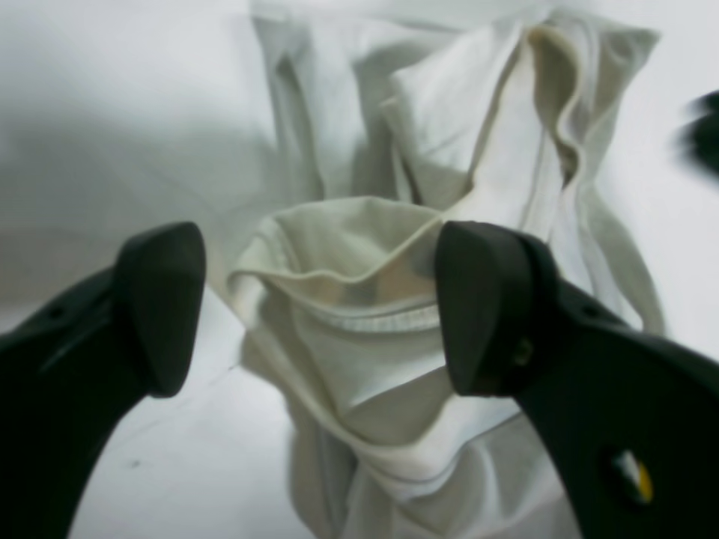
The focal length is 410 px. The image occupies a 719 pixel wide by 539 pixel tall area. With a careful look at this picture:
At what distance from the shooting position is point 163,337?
0.272 feet

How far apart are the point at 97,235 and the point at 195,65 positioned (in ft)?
0.210

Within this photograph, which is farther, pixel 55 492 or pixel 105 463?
pixel 105 463

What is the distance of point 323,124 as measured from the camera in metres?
0.152

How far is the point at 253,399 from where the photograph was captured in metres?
0.146

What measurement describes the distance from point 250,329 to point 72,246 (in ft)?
0.197

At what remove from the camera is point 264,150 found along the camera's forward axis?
145mm

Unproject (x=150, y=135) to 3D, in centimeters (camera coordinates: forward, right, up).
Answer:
(12.6, -6.7, 4.3)

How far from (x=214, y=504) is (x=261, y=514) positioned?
1.9cm

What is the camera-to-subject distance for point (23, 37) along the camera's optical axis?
0.356 ft

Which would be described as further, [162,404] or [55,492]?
[162,404]

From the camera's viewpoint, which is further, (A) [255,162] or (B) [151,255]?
(A) [255,162]

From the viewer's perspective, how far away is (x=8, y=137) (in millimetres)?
108

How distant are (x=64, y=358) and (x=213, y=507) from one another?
0.107 meters

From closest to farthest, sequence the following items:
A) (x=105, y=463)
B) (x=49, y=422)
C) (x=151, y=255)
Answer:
(x=49, y=422) → (x=151, y=255) → (x=105, y=463)

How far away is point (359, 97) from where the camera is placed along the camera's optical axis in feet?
0.524

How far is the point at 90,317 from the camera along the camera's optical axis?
6.9cm

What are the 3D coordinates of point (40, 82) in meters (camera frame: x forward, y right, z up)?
(0.111, -0.092, 0.054)

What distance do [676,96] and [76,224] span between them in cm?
36.5

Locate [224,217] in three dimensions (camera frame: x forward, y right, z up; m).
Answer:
(0.139, -0.047, 0.018)

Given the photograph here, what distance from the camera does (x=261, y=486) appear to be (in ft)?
0.490

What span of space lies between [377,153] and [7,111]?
0.390 feet

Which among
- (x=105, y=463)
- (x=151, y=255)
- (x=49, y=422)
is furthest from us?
(x=105, y=463)
